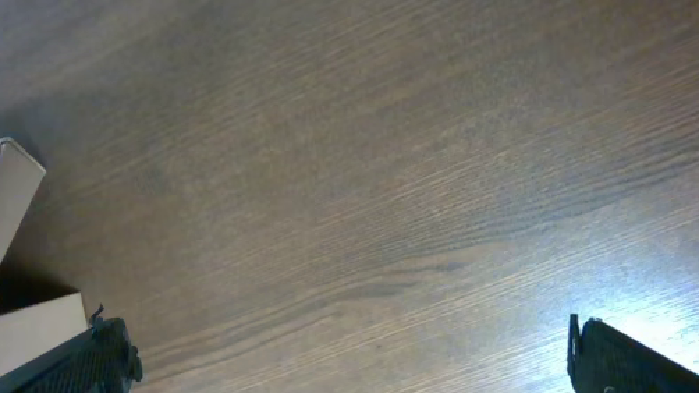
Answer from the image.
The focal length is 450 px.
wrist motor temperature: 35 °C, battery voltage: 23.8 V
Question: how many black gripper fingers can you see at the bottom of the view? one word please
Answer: two

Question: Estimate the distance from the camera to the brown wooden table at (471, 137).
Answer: About 33.7 cm.

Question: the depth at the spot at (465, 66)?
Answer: About 33.7 cm.

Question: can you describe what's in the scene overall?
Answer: the view is mostly a brown wooden surface with dark grain running diagonally across it. a couple of pale, box-like shapes poke in at the left edge, and there's a bright glare in the lower right. dark gripper parts show in the bottom corners.

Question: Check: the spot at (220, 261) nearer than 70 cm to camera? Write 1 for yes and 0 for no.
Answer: 1

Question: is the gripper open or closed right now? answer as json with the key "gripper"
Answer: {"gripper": "open"}

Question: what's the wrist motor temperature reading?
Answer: the wrist motor temperature is 35 °C.

